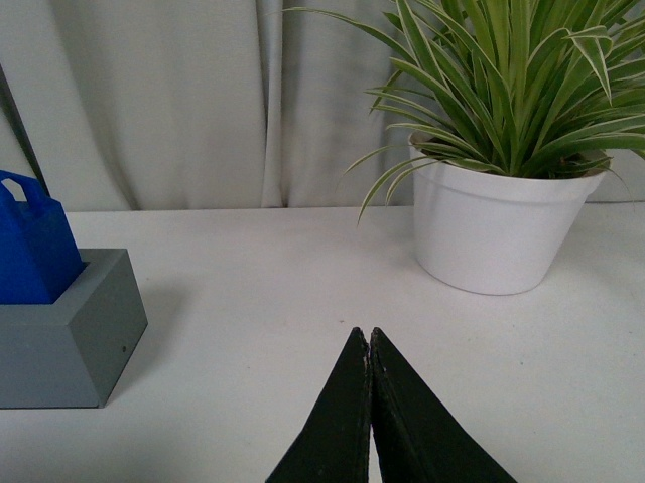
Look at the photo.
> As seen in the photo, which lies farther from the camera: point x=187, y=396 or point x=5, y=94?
Point x=5, y=94
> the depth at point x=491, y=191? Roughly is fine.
~0.33m
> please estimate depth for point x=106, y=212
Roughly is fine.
~0.58m
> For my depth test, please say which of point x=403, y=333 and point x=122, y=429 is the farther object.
Point x=403, y=333
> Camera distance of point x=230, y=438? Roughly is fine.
~0.27m
